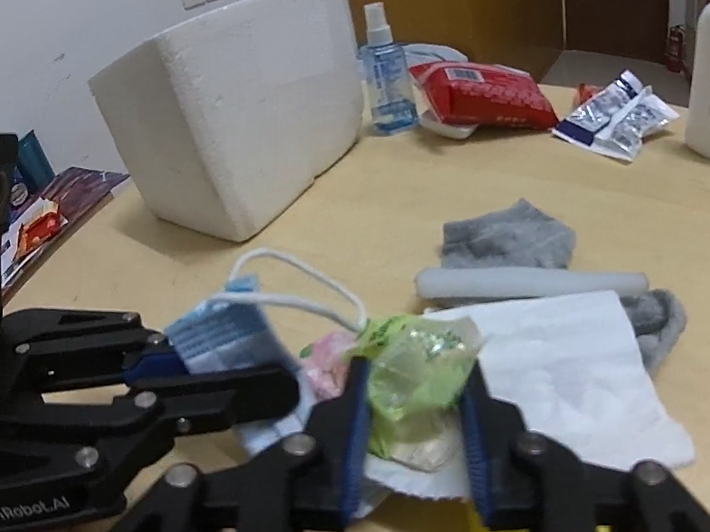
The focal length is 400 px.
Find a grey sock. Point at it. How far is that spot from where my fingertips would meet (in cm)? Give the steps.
Where the fingertips would meet: pixel (417, 376), depth ~ 12.9 cm
Grey sock: pixel (518, 236), depth ~ 20.4 cm
Ahead = object depth - fingertip depth = 20.4 - 12.9 = 7.5 cm
Right of the fingertips ~ 5.4 cm
Down from the fingertips ~ -5.2 cm
Distance = sqrt(ahead**2 + right**2 + down**2) = sqrt(7.5**2 + 5.4**2 + (-5.2)**2) = 10.6 cm
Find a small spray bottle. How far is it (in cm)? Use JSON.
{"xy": [392, 101], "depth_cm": 35.3}
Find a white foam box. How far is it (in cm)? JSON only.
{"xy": [234, 107], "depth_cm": 22.6}
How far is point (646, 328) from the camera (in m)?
0.14
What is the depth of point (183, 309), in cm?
22.9
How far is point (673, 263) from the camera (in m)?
0.19
